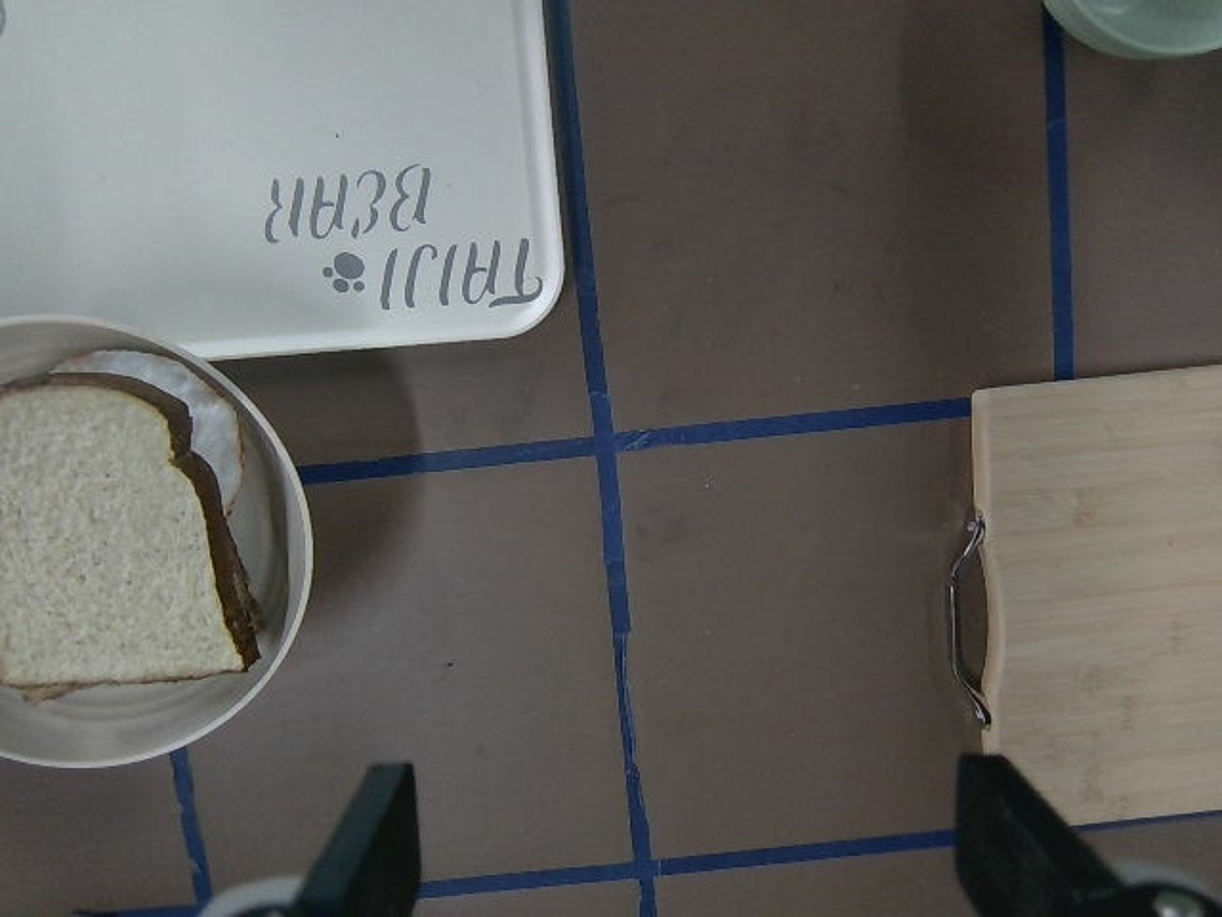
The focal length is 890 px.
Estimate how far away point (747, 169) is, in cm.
43.4
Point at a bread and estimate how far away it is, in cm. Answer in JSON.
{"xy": [125, 587], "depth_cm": 37.2}
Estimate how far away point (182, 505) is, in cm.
36.7
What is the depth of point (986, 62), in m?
0.43
